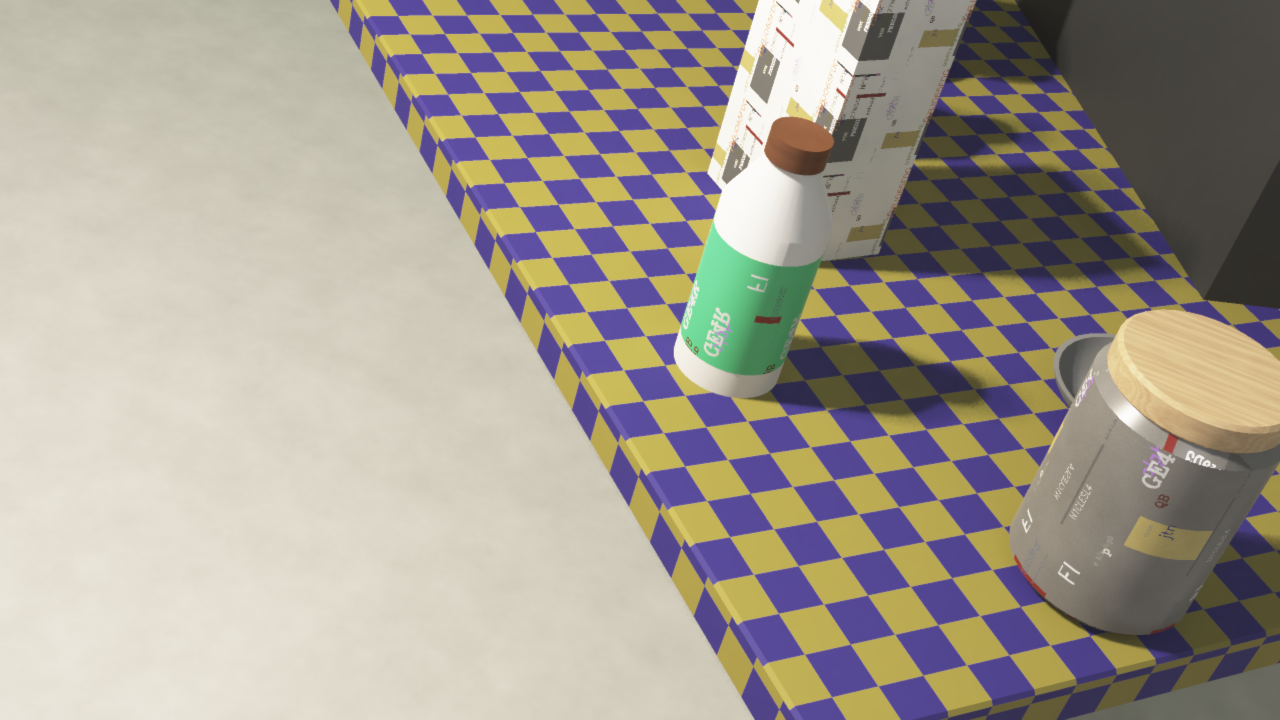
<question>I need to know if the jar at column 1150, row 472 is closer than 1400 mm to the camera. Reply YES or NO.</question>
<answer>YES</answer>
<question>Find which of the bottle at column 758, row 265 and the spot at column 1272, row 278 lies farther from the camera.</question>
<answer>spot at column 1272, row 278</answer>
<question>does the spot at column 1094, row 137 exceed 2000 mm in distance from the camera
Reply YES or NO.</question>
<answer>NO</answer>
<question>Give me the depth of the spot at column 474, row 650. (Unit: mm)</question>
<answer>1457</answer>
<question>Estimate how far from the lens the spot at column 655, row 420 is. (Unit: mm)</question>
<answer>803</answer>
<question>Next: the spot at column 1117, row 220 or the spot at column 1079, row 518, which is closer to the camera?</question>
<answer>spot at column 1079, row 518</answer>
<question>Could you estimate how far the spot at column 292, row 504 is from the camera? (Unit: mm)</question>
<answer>1544</answer>
